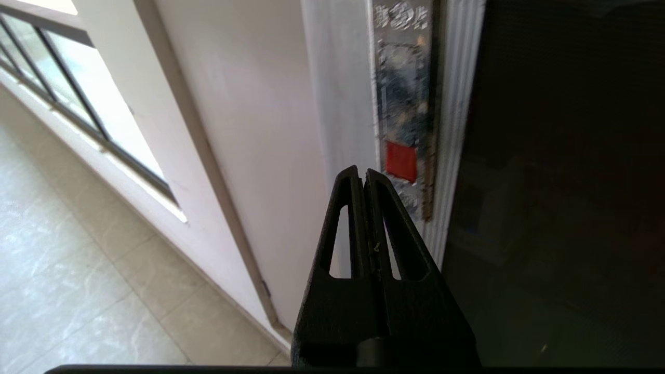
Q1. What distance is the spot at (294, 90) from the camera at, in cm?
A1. 50.8 cm

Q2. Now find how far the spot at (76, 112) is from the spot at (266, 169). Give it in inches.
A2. 85.4 in

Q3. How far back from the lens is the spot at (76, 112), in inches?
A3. 85.8 in

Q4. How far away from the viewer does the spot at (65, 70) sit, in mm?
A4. 1796 mm

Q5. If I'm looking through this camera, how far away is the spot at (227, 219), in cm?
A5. 102.0 cm

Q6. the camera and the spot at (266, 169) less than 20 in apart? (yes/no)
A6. no

